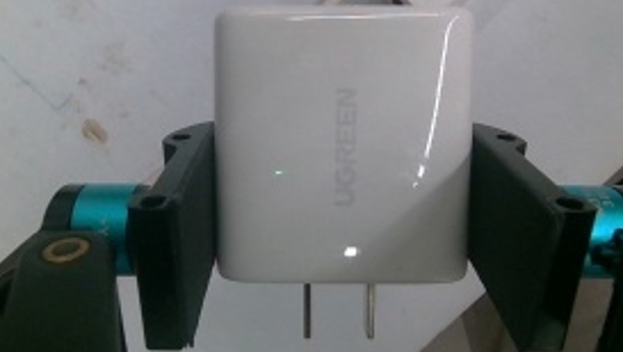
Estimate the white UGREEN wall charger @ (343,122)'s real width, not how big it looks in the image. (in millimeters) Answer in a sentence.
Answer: From the image, the width of the white UGREEN wall charger @ (343,122) is estimated at 48 mm.
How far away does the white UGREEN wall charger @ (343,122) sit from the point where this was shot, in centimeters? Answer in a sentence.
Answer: The z-distance from the camera to the white UGREEN wall charger @ (343,122) is 9.3 cm.
